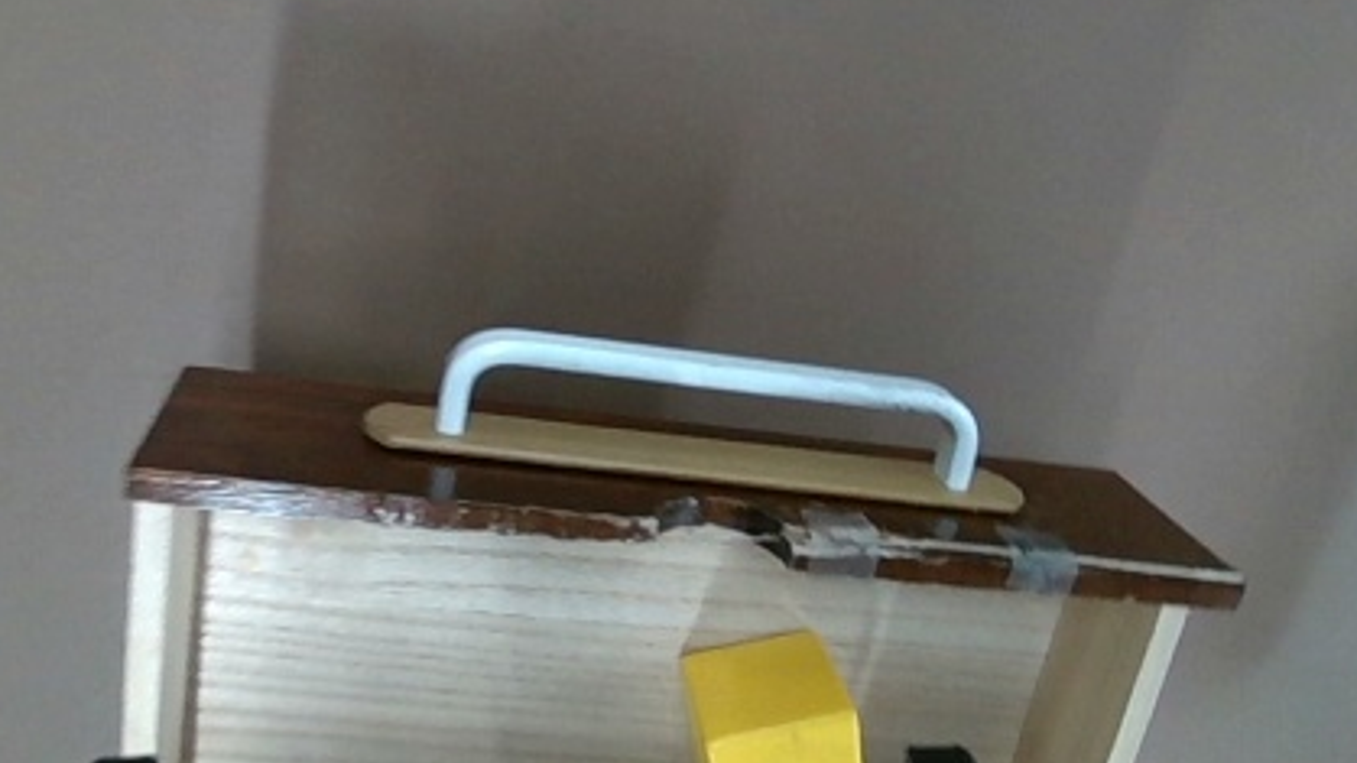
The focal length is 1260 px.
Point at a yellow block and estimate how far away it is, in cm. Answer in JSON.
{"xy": [777, 719], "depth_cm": 39.5}
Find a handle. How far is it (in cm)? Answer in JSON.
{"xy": [501, 345], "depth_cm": 35.9}
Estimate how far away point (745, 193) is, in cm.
49.7
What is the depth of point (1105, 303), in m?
0.538
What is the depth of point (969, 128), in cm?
49.8
